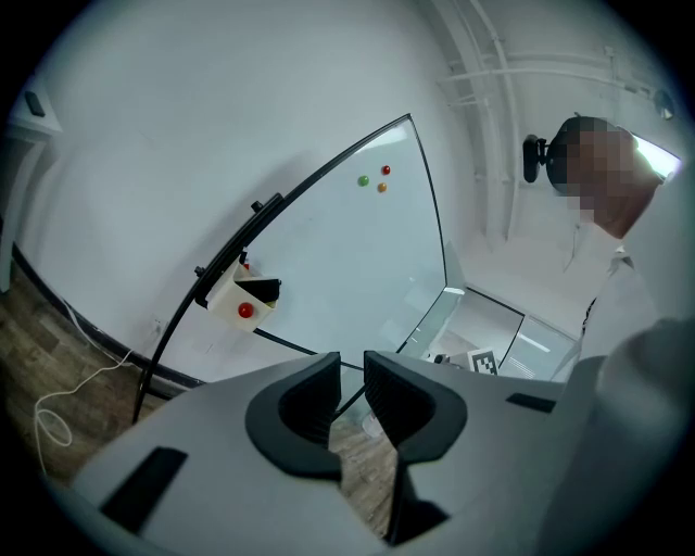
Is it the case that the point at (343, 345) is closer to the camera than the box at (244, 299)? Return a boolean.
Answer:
false
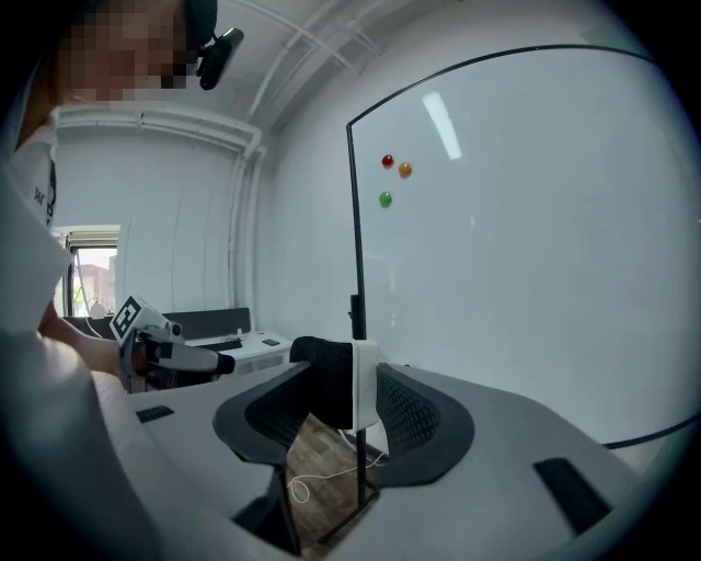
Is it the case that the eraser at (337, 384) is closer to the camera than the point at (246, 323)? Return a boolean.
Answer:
true
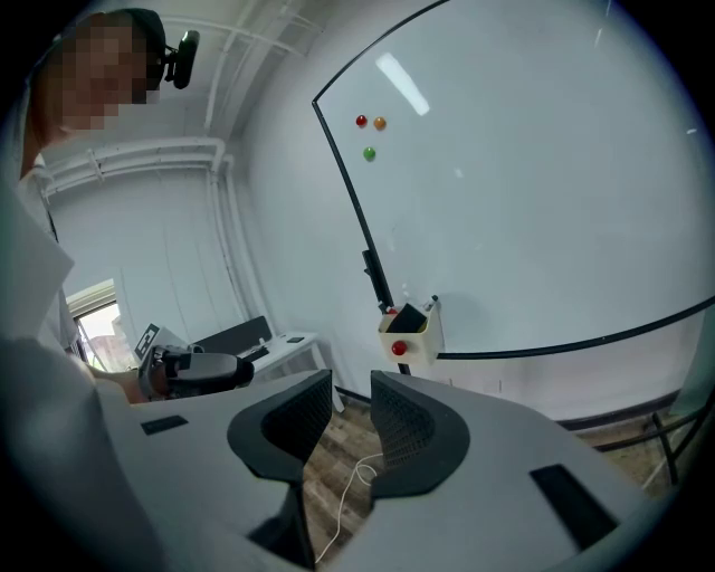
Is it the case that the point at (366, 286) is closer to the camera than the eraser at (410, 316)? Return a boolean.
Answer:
false
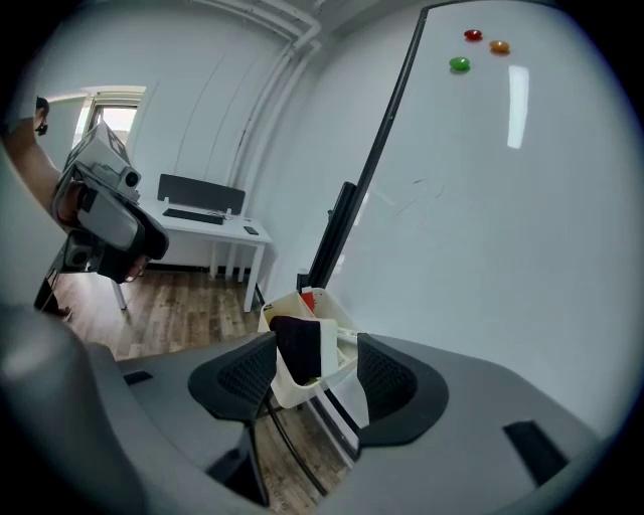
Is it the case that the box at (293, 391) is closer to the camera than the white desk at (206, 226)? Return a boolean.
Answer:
true
